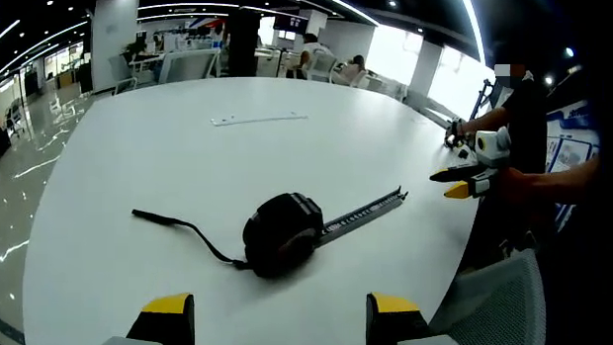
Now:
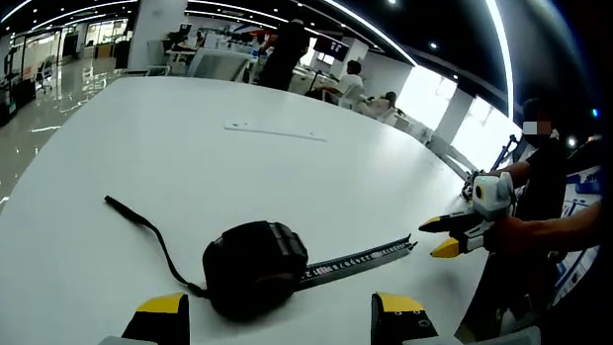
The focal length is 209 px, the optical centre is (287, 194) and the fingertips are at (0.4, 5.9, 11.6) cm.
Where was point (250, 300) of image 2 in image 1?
[286, 257]
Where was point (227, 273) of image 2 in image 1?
[264, 243]
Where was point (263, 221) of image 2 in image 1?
[285, 194]
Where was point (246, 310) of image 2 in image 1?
[282, 269]
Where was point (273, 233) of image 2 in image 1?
[295, 200]
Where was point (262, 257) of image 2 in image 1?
[290, 221]
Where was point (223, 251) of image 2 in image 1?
[260, 224]
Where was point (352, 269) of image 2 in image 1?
[357, 222]
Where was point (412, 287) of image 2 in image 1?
[410, 231]
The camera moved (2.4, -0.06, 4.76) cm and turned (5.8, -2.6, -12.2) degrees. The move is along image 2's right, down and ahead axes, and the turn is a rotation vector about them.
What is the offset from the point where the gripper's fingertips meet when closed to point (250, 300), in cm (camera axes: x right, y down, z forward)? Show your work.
In image 1: (286, 257)
Lens distortion: too large to triangulate
Depth by eye ≈ 16.0 cm
Right of the camera ≈ -3.1 cm
Down from the camera ≈ 8.9 cm
Offset = (right, down, depth) − fingertips = (-3.1, 8.9, 16.0) − (0.4, 5.9, 11.6) = (-3.5, 3.0, 4.4) cm
Is that point where the fingertips would close? no
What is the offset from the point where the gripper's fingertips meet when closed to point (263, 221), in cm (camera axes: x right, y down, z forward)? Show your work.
In image 1: (285, 194)
Lens distortion: small
Without the rotation = (285, 194) rotated by (-5.8, 2.6, 12.2) degrees = (292, 216)
Disparity in x = 292 − 263 = 29 px
Pixels from centre = 292 − 287 = 5 px
Depth = (focal length × move right − pixels from centre × move ahead) / disparity = (209 × 2.4 − 5 × 4.76) / 29 = (501.6 − 23.8) / 29 = 477.8 / 29 = 16.5 cm
Right of the camera = (x − centre x) × depth / focal length = (263 − 287) × 16.5 / 209 = -1.9 cm
Down from the camera = (y − centre y) × depth / focal length = (221 − 194) × 16.5 / 209 = 2.1 cm
Offset = (right, down, depth) − fingertips = (-1.9, 2.1, 16.5) − (0.4, 5.9, 11.6) = (-2.3, -3.8, 4.9) cm
Is that point where the fingertips would close? no
